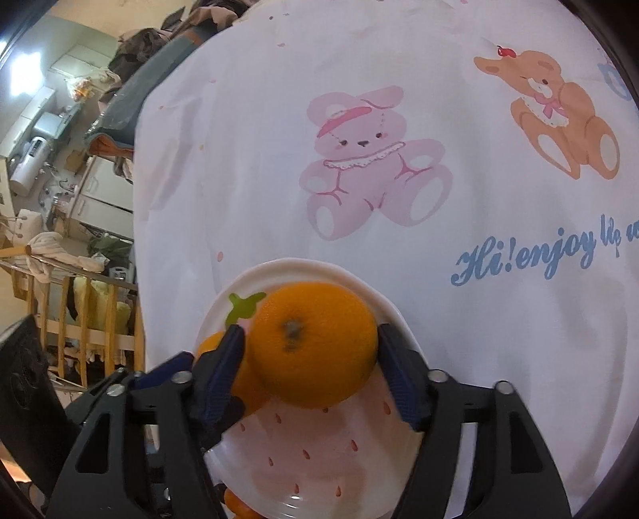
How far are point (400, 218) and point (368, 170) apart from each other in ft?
0.148

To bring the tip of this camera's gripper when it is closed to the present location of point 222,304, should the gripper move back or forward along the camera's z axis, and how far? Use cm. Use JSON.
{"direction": "forward", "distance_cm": 6.1}

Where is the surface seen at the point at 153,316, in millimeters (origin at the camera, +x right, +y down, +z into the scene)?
(-185, 60, 245)

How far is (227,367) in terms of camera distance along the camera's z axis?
0.272ft

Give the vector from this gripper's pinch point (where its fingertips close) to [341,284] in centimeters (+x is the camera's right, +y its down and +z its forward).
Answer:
(1.7, -2.6, 0.9)

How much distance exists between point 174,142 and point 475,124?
374 mm

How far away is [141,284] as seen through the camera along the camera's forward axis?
0.310 m

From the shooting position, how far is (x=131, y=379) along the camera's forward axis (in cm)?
12.9

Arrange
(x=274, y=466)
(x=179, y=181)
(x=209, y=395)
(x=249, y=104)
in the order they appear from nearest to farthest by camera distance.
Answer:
(x=209, y=395) → (x=274, y=466) → (x=249, y=104) → (x=179, y=181)

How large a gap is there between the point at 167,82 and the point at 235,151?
0.308 m

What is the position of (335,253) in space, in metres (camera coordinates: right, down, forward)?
(0.017, -0.008, 0.162)

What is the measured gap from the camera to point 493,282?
98 mm

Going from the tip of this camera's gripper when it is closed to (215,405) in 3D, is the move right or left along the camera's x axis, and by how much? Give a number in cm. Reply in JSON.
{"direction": "left", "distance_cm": 3.2}

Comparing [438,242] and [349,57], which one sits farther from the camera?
[349,57]

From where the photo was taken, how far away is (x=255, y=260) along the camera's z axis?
0.650ft

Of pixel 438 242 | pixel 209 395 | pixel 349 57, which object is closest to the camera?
pixel 209 395

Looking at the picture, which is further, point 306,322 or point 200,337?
point 200,337

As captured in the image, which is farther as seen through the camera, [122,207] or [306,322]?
[122,207]

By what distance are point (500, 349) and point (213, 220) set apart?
0.855 feet

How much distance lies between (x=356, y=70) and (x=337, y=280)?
8.21 inches

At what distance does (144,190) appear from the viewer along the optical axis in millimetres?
303

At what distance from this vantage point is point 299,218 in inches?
7.25

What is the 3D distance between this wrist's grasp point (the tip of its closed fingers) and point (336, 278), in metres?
0.034

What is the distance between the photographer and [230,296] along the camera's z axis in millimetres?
188

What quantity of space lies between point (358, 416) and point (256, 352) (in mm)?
84

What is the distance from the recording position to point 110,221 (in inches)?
67.07

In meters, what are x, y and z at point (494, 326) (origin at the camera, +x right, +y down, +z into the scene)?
(0.090, 0.030, 0.093)
